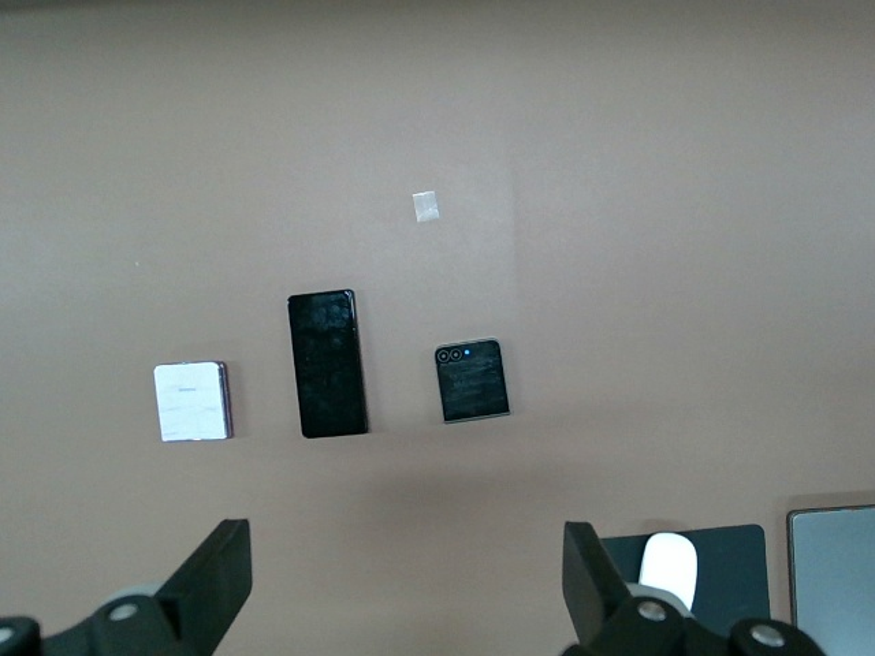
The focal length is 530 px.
Operator: Taking the small squarish black phone seen at (469, 365) as reference, does the long slim black phone seen at (323, 324) lie to the right or left of it in the picture?
Robot: left
Operator: As seen in this image, should the gripper go down or up to line up with the long slim black phone seen at (323, 324)?
Robot: up
Operator: Hey, if I nudge the gripper 0.2 m forward, are the fingertips going to end up short of the small squarish black phone seen at (469, 365)? Return a boolean.
Robot: True
